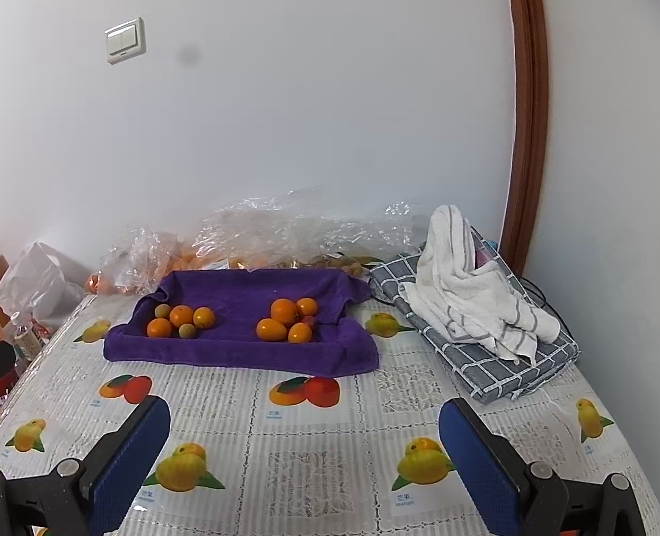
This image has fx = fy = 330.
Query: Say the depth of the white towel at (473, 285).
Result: I'd say 414 mm.
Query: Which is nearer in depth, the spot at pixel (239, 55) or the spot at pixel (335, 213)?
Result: That's the spot at pixel (239, 55).
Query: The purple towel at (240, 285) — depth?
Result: Roughly 572 mm.
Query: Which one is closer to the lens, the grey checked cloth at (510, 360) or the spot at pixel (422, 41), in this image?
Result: The grey checked cloth at (510, 360) is closer.
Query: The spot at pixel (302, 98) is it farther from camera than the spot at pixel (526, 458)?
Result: Yes
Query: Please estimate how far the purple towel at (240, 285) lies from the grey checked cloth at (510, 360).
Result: About 456 mm apart.
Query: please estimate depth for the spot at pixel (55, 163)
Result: It's roughly 545 mm from the lens.
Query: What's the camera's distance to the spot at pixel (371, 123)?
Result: 579 mm, roughly.
